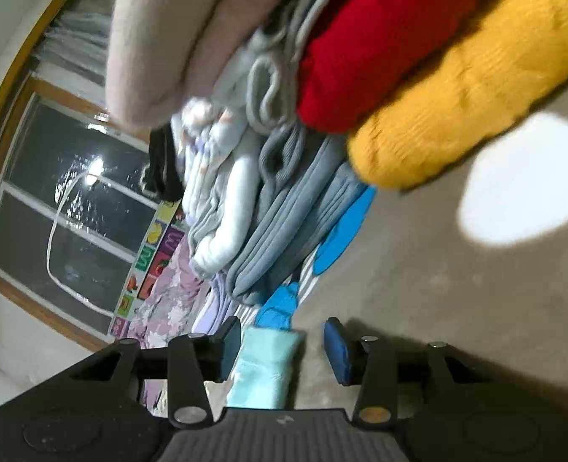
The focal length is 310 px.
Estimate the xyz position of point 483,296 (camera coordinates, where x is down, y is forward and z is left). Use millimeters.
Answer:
(21, 88, -67)

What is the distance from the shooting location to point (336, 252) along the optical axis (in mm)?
219

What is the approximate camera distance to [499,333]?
7.5cm

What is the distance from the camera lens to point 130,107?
0.147 meters

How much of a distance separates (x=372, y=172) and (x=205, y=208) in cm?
19.7

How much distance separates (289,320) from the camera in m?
0.236

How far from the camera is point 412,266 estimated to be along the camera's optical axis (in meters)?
0.134

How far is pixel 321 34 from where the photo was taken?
12.2cm

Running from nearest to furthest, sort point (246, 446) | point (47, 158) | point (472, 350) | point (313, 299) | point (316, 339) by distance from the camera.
point (246, 446), point (472, 350), point (316, 339), point (313, 299), point (47, 158)

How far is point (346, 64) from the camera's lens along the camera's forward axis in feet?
0.410

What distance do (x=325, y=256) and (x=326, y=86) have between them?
0.130 m

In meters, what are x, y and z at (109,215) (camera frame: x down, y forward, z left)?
(-0.106, 1.709, 1.070)

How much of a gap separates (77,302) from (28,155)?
109.5cm

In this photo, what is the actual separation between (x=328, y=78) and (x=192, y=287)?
1406 millimetres

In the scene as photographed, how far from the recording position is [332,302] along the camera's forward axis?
19.0cm

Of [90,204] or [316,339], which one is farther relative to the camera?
[90,204]

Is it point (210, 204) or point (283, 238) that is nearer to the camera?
point (283, 238)
